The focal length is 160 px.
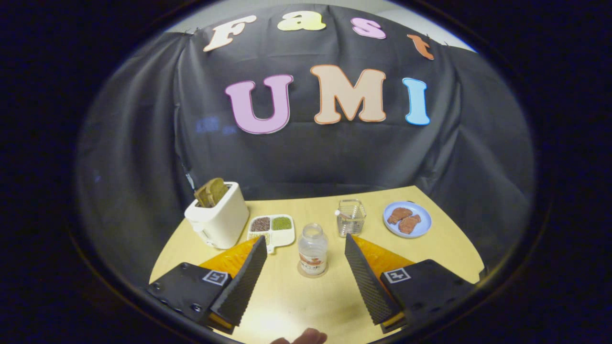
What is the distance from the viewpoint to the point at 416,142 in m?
0.704

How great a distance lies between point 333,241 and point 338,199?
0.233 metres

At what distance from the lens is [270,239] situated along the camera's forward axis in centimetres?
44.2

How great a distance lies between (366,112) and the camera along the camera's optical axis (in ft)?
2.041

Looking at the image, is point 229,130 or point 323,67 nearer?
point 323,67

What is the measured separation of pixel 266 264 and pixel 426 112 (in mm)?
1080

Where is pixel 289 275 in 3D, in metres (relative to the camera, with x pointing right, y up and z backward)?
(-0.055, -0.291, -0.332)

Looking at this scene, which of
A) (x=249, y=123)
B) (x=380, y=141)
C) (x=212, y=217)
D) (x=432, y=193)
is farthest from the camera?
(x=432, y=193)

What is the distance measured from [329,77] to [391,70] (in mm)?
346

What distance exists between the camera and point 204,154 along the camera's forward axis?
67.1 cm

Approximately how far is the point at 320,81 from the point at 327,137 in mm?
298

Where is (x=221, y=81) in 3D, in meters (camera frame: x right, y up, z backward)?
(-0.418, 0.521, -0.505)

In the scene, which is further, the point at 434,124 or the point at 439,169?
the point at 439,169

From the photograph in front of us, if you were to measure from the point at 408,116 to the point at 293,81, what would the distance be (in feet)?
1.976

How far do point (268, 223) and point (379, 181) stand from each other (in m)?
0.618

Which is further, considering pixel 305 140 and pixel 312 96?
pixel 305 140

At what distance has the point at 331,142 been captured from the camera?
2.263 ft

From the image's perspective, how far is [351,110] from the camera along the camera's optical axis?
61.2cm

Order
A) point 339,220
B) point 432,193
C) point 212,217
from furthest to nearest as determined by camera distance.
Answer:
point 432,193 > point 339,220 > point 212,217

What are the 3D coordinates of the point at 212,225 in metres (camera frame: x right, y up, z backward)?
(-0.255, -0.142, -0.336)

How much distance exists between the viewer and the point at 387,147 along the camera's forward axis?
71.5 cm

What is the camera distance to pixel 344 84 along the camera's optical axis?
554 mm

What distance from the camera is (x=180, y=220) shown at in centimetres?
63.0
